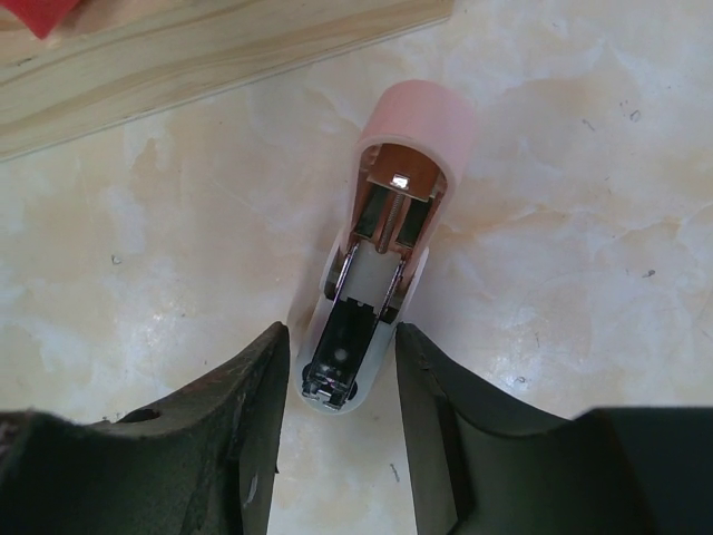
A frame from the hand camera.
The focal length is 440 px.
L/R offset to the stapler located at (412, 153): 14mm to the right.
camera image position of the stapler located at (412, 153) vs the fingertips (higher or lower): Higher.
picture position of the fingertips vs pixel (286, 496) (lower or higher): Higher.
